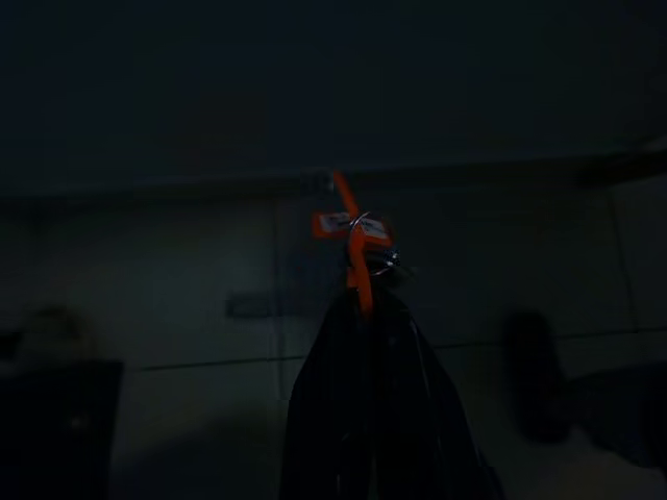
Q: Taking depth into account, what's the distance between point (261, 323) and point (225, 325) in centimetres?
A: 5.4
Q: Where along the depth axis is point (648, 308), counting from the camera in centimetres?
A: 62.8
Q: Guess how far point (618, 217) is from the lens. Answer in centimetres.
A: 64.7
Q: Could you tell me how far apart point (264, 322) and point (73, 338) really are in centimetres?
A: 29.3
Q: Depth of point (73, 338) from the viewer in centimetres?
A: 63.4
